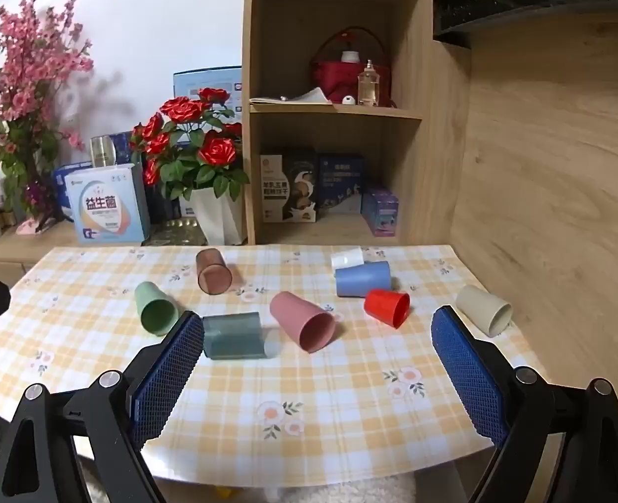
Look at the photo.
The z-distance from the camera to the grey cup at <235, 334> is 0.430 m.
From the viewpoint of this photo, the point at <501, 155> is 0.537 m away.
The 3D distance between the grey cup at <235, 334> and the point at <414, 155> comes to 0.602 m.
